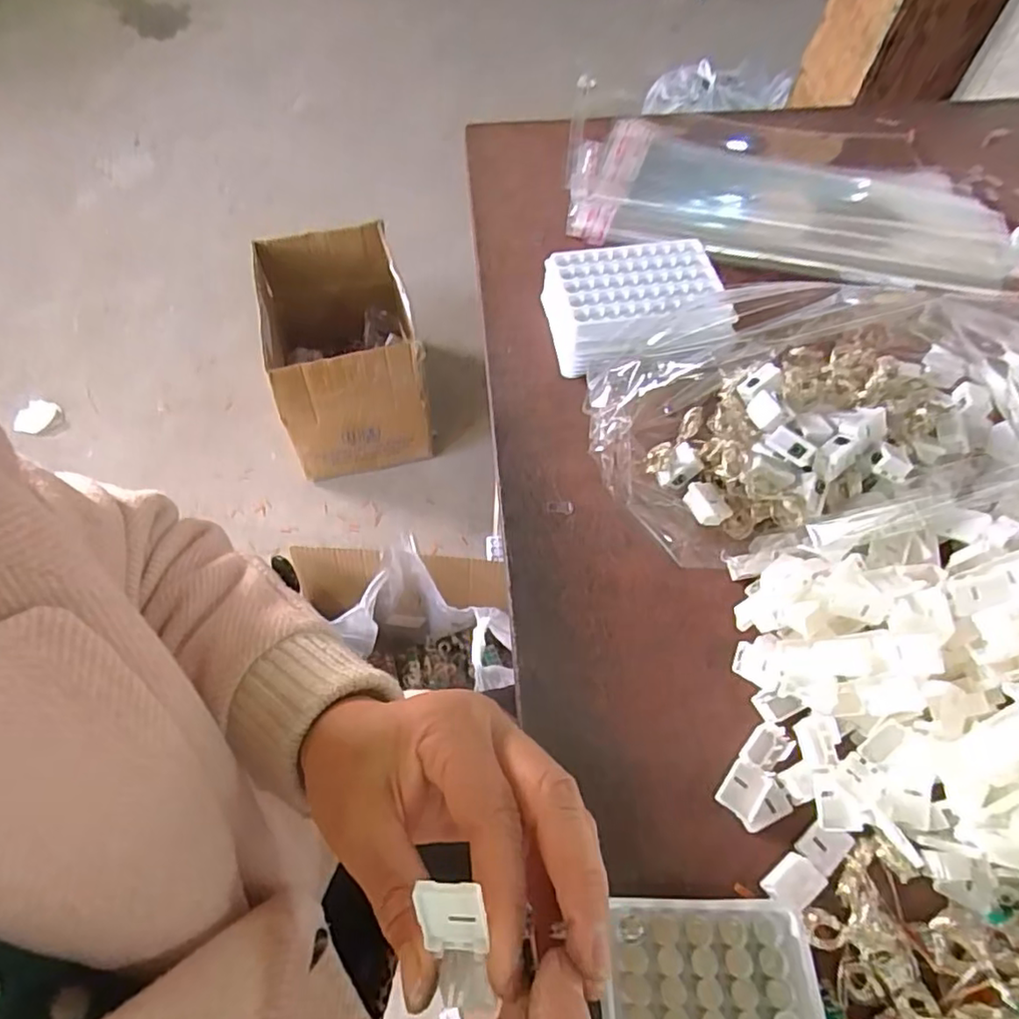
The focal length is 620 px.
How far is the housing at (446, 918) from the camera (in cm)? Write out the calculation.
Endpoints: (416, 917), (487, 917)
Actual span ≈ 2.0 cm
Span in the image = 487 - 416 = 71 px
Distance from the camera = focal length · actual span / span in the image = 620 · 2.0 / 71 = 17.5 cm
